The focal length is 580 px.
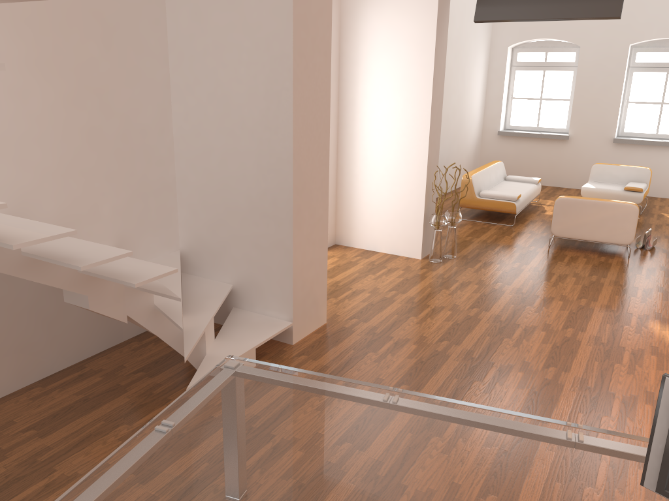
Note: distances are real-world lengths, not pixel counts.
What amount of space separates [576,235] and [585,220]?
204mm

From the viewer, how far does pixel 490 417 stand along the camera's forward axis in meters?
2.18

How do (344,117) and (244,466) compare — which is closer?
(244,466)

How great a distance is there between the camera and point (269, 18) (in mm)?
3833

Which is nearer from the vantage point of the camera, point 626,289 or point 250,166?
point 250,166

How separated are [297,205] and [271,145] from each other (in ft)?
1.52

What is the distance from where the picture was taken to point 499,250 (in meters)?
6.98

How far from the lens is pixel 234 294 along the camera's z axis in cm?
459

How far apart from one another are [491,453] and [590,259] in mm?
5349

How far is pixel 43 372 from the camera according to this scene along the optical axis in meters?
3.85

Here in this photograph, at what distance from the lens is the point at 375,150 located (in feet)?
21.5

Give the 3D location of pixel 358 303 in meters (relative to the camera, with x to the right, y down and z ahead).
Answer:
(0.22, 0.48, 5.27)

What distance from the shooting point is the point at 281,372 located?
8.13 ft

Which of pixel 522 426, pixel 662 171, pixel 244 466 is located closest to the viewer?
pixel 244 466

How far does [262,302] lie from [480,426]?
8.53 feet

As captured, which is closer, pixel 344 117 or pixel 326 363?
pixel 326 363

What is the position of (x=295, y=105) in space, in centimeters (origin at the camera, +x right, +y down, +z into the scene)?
(-26, -99, 393)

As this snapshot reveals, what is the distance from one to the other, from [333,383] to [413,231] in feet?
14.1

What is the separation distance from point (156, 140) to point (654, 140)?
9283 mm

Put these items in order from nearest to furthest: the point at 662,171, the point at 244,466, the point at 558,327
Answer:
the point at 244,466, the point at 558,327, the point at 662,171

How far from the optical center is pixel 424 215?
21.2 feet

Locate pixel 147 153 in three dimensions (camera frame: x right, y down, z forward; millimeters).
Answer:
(-1391, -724, 4322)

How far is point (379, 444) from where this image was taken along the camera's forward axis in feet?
6.57
